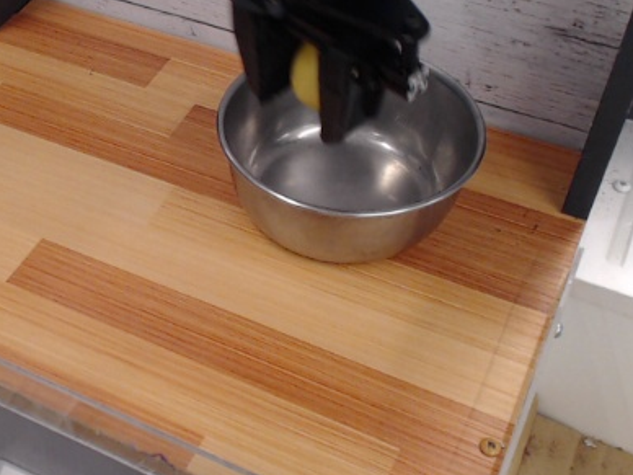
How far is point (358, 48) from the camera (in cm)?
35.7
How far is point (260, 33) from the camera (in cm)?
39.3
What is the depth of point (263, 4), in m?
0.39
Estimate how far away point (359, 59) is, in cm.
35.7
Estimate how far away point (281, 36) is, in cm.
40.4
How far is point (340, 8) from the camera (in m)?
0.35
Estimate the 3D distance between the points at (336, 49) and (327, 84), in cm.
1.6
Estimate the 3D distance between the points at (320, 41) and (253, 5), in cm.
3.1
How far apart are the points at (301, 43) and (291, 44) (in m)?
0.006
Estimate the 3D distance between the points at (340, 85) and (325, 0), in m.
0.03
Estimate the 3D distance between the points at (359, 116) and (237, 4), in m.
0.07
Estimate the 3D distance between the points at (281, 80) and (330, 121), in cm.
4.3
